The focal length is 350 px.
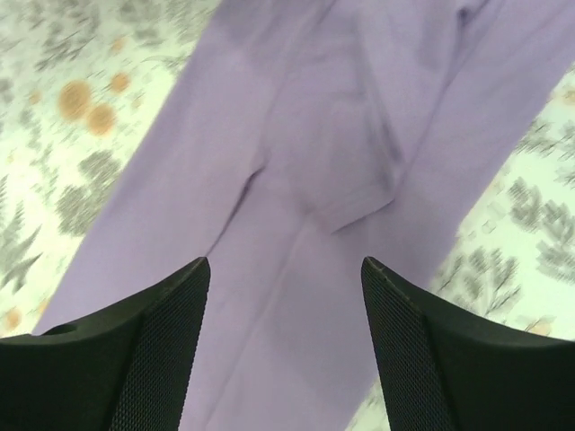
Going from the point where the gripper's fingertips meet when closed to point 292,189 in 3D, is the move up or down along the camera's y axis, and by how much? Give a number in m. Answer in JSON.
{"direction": "up", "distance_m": 0.041}

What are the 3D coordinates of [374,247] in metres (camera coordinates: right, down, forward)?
(0.059, 0.019, 0.242)

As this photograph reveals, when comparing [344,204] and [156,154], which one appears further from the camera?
[156,154]

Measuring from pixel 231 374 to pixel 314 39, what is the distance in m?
0.262

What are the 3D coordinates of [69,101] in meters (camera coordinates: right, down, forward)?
(-0.210, -0.114, 0.337)

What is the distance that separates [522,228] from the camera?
0.710 feet

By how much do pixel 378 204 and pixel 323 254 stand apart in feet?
0.170

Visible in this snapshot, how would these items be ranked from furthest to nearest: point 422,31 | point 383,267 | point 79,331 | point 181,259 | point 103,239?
point 103,239, point 181,259, point 422,31, point 383,267, point 79,331

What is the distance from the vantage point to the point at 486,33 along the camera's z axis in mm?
231

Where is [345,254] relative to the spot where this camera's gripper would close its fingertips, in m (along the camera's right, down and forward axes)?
(0.042, 0.005, 0.098)

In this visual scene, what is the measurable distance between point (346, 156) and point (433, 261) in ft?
0.304

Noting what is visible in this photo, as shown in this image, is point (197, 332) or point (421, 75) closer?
point (197, 332)

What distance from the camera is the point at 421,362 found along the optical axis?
0.084m

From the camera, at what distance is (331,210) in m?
0.253

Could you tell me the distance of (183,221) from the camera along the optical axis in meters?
0.288

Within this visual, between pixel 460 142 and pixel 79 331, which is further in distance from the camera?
pixel 460 142

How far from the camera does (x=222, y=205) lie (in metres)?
0.279

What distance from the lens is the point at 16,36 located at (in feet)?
1.199

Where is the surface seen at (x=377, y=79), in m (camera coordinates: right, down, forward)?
(0.064, -0.100, 0.250)

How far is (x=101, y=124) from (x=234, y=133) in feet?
0.453

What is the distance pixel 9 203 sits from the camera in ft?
1.151

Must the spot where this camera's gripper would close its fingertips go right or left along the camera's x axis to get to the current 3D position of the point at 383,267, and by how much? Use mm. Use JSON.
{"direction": "right", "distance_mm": 37}

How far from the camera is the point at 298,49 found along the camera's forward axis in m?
0.270

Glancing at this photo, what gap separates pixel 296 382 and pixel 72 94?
0.330 metres

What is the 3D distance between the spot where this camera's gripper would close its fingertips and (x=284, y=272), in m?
0.112

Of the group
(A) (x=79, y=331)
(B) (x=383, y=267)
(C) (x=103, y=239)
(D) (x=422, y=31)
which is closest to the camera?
(A) (x=79, y=331)
